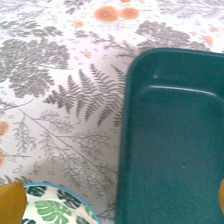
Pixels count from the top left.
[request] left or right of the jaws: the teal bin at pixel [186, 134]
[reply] Right for the teal bin at pixel [186, 134].
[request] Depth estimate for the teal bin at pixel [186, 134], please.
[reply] That's 25.4 centimetres.
